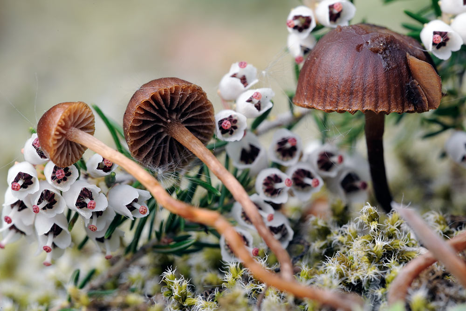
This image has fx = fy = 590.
real length of the tall brown mushroom at (180,132) - 1 inch.
the mushroom stem at (234,190) depth (from camera) - 2 inches.
